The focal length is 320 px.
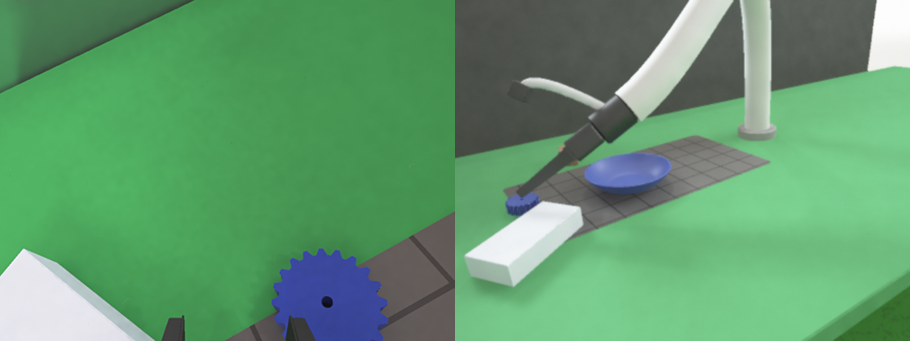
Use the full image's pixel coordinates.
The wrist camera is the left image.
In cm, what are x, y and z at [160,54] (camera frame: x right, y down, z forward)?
(-6.5, -11.3, 31.1)

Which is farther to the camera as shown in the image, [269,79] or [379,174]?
[269,79]

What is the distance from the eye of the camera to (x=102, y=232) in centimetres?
21.6

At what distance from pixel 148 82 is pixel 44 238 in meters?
0.16

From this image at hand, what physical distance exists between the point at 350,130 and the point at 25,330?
0.22 meters

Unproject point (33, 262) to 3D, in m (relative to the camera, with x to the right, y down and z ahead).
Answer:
(-0.110, 0.053, 0.178)

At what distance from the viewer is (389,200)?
180 mm

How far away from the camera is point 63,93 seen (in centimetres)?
31.6

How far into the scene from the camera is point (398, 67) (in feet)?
0.76

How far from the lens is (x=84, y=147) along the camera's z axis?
0.874 ft

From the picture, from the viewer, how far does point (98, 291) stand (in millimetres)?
193

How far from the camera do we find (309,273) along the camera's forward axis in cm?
15.3

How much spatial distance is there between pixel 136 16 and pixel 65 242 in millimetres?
249

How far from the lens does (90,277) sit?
0.20m

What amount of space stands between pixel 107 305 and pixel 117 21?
0.948 feet
